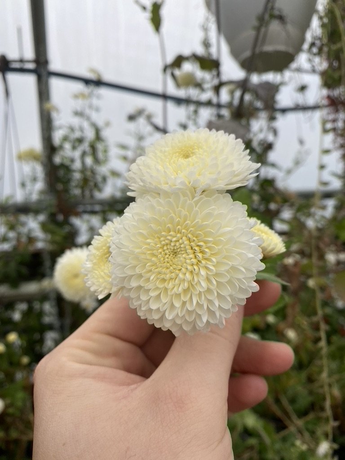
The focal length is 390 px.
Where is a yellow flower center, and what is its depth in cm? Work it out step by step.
Pixel: (178, 253)
Edges: (152, 267), (204, 243)
Apparent size = √((204 - 152)² + (267 - 243)²) = 57 px
Physical size ≈ 2.2 cm
Depth = focal length · physical size / apparent size = 390 · 2.2 / 57 = 15.1 cm
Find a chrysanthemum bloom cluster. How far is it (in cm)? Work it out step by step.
Pixel: (181, 235)
Edges: (156, 325), (211, 130)
Apparent size = √((211 - 156)² + (325 - 130)²) = 203 px
Physical size ≈ 8.0 cm
Depth = focal length · physical size / apparent size = 390 · 8.0 / 203 = 15.4 cm
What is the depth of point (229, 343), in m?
0.19
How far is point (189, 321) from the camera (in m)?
0.15
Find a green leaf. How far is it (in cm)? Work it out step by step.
Pixel: (270, 278)
Edges: (256, 273), (289, 285)
Apparent size = √((289 - 256)² + (285 - 273)²) = 35 px
Physical size ≈ 1.5 cm
Depth = focal length · physical size / apparent size = 390 · 1.5 / 35 = 16.7 cm
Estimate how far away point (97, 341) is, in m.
0.21
